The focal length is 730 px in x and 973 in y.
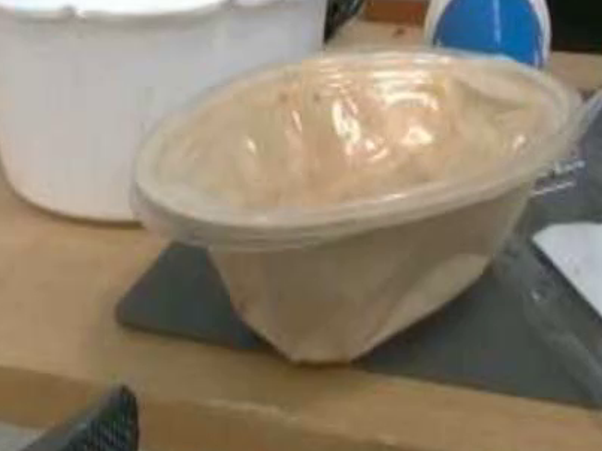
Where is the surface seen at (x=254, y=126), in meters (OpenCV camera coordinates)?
(-0.020, -0.033, 0.336)

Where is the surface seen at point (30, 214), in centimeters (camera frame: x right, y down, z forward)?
(-14.9, -0.4, 42.4)

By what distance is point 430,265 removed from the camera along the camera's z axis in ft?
0.928

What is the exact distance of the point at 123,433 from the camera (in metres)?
0.115

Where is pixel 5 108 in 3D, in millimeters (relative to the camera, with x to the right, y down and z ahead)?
(-151, -44, 397)

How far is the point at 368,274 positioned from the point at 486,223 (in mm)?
64

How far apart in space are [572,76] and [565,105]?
363 mm

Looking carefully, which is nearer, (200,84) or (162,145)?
(162,145)

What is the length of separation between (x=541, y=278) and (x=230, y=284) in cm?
15.0

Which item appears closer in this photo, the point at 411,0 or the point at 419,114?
the point at 419,114

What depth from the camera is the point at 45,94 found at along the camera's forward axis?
377 mm

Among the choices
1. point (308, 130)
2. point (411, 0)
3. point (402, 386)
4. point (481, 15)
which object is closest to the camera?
point (402, 386)

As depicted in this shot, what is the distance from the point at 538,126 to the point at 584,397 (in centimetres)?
10.5

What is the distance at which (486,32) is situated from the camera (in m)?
0.459

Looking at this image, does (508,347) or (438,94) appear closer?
(508,347)

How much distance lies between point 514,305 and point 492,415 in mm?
75

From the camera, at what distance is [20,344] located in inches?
12.46

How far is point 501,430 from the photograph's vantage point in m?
0.255

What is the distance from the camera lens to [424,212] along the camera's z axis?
0.781 ft

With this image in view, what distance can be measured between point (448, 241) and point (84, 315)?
0.542ft

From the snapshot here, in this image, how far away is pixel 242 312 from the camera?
0.969ft

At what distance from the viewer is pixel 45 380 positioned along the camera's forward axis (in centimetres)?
30.0

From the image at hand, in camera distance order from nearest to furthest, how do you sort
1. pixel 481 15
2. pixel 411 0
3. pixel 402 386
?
pixel 402 386, pixel 481 15, pixel 411 0
